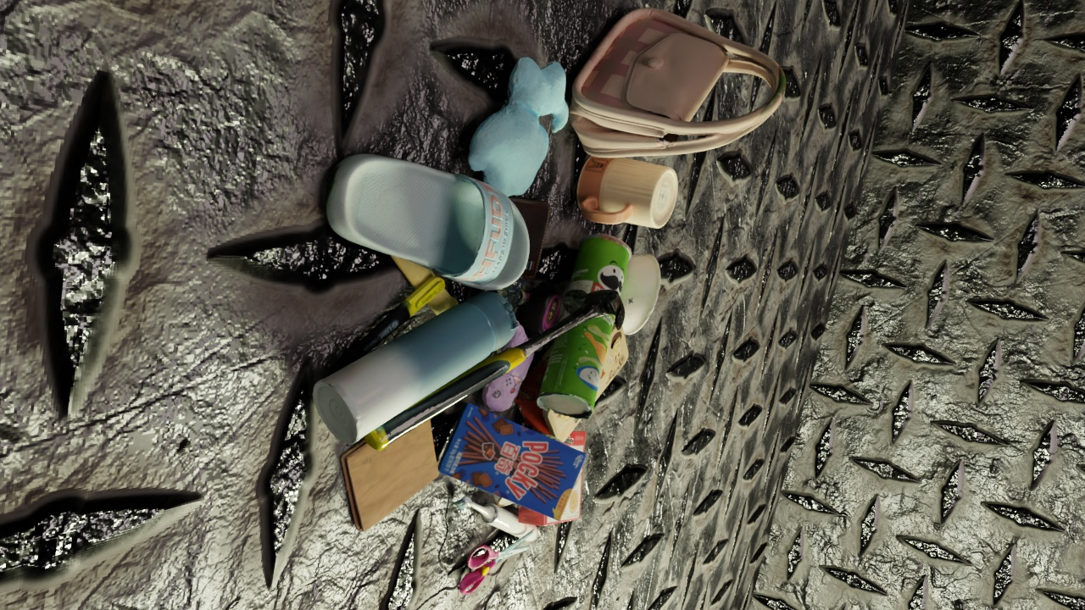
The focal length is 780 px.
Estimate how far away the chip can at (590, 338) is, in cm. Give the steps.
Edges: (606, 235), (562, 415)
True size across the view ≈ 23.4 cm
Size in pixels = √((606 - 562)² + (415 - 235)²) = 185 px
Distance = focal length · true size / size in pixels = 780 · 23.4 / 185 = 98.7 cm
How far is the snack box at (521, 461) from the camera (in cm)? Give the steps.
Edges: (449, 437), (579, 490)
True size across the view ≈ 16.4 cm
Size in pixels = √((579 - 449)² + (490 - 437)²) = 140 px
Distance = focal length · true size / size in pixels = 780 · 16.4 / 140 = 91.4 cm
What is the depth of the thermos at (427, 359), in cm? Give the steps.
Edges: (322, 420), (514, 313)
True size across the view ≈ 21.2 cm
Size in pixels = √((514 - 322)² + (420 - 313)²) = 220 px
Distance = focal length · true size / size in pixels = 780 · 21.2 / 220 = 75.2 cm
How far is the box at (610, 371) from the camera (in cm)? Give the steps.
Edges: (617, 329), (540, 431)
True size across the view ≈ 17.1 cm
Size in pixels = √((617 - 540)² + (431 - 329)²) = 128 px
Distance = focal length · true size / size in pixels = 780 · 17.1 / 128 = 104.2 cm
